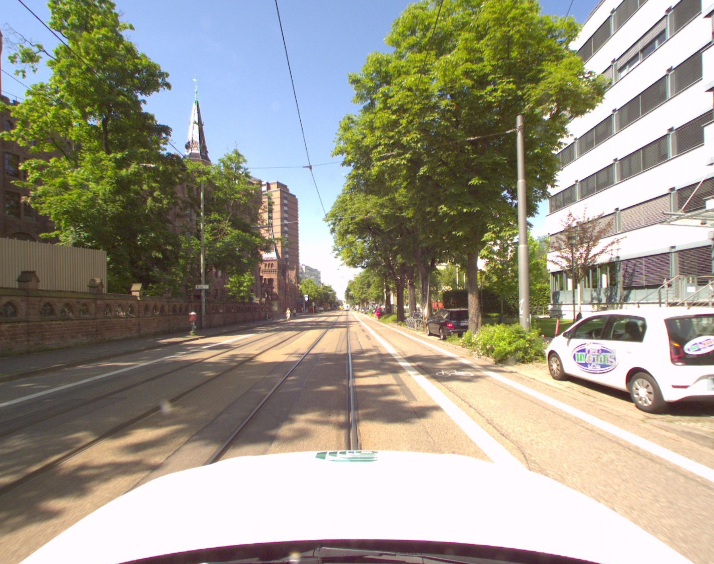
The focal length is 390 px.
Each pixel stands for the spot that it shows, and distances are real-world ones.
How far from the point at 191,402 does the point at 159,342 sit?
14.1 metres

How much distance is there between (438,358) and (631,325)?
5422mm

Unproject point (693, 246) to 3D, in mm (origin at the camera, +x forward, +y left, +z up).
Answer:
(19803, -16459, 1645)

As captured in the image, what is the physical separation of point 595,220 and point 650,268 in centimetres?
462

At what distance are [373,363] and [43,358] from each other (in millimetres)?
10760

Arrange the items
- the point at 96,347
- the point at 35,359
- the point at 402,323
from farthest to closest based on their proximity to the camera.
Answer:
the point at 402,323, the point at 96,347, the point at 35,359

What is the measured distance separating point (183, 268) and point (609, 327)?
3336cm

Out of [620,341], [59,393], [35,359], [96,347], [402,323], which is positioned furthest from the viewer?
[402,323]

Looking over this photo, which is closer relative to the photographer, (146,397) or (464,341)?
(146,397)

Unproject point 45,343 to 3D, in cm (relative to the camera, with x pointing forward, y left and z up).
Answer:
(1344, 1135, -220)

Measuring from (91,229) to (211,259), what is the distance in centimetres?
1228

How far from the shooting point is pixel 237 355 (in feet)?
40.5

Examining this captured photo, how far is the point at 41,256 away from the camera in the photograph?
16887 millimetres

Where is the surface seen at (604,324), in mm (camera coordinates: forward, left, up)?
(6654, -4146, -727)

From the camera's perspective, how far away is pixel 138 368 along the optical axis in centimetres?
1016

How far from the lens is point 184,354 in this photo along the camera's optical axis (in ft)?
43.1

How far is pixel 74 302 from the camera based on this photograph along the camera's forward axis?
1505 cm

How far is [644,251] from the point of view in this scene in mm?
22713

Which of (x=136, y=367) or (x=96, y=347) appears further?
(x=96, y=347)

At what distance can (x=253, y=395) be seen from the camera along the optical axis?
21.2 feet

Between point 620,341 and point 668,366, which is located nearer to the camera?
point 668,366

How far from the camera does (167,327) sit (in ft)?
75.1

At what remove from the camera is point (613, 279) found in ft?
84.4
